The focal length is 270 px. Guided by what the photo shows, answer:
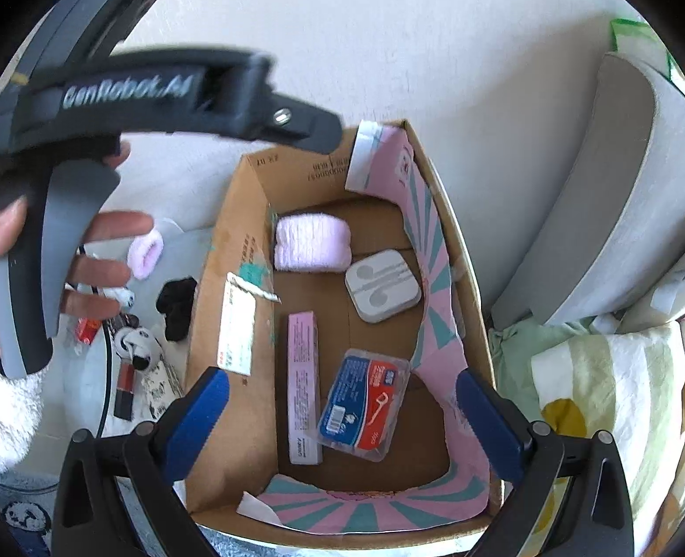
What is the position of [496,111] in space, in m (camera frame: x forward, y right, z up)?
(0.218, 0.168, 0.186)

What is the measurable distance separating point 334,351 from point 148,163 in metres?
0.33

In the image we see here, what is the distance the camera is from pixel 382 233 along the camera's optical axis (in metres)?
0.27

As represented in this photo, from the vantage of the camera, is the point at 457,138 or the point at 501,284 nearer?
the point at 457,138

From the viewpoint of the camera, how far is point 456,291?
5.79 inches

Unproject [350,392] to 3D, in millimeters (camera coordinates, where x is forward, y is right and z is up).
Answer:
(196, 6, -88)

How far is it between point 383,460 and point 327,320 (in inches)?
5.12

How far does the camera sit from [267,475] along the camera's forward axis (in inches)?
6.41

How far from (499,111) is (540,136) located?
0.07 m

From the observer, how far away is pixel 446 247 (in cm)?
15.8

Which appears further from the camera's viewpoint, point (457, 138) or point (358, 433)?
point (457, 138)

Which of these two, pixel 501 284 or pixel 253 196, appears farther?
pixel 501 284

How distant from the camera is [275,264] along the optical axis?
261 millimetres

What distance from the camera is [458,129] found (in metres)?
0.25

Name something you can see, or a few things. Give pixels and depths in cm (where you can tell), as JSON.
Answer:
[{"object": "bench", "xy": [100, 389]}, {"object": "floss case", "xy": [364, 404], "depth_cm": 19.0}, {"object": "pink carton", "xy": [303, 389], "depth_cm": 20.7}, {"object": "cardboard box", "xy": [236, 266], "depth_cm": 20.6}]

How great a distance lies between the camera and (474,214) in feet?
1.17

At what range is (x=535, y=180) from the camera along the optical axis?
0.29 meters

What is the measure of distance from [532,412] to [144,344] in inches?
21.39
